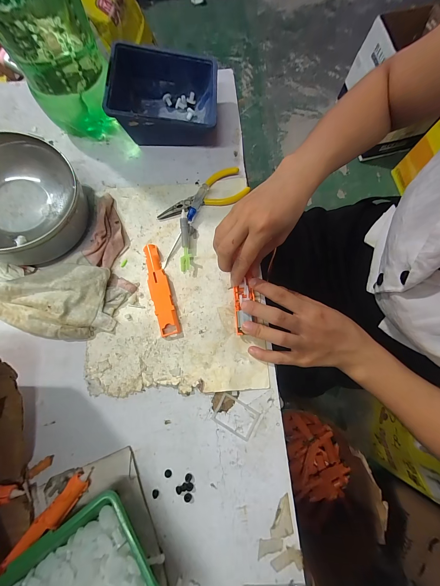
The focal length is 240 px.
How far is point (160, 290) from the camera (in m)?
0.294
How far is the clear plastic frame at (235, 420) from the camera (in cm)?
26.6
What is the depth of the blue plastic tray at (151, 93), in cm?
34.6
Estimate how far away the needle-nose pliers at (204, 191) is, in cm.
33.3
